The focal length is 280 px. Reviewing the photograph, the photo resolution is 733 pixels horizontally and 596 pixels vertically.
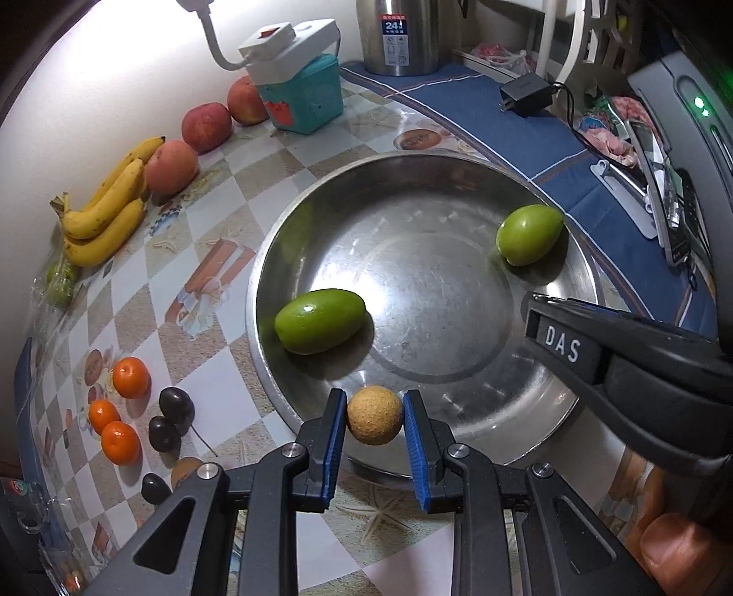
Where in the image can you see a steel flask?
(398, 36)

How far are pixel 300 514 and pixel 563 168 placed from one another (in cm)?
39.7

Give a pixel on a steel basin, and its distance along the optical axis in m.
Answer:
(320, 193), 0.191 m

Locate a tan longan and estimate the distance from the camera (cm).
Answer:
(374,421), 9.8 cm

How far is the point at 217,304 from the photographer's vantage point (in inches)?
8.02

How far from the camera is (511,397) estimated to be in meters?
0.159

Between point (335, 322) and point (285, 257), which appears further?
point (285, 257)

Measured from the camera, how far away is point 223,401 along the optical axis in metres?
0.178

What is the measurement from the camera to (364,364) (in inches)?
6.98

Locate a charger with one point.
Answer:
[526, 96]

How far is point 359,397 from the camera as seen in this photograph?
0.110 meters

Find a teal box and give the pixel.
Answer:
(304,92)

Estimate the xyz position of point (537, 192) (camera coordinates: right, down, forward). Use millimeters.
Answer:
(127, -100, 172)

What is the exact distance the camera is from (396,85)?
297 millimetres

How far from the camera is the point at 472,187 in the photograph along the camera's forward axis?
0.198m

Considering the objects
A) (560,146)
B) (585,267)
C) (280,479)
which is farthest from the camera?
(560,146)

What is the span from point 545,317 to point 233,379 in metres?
0.191

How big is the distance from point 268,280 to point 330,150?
0.170m

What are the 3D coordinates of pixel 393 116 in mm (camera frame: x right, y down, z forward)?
(26, -242, 264)

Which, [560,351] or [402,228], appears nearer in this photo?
[560,351]

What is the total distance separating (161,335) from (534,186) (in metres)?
0.373

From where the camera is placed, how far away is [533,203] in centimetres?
17.5
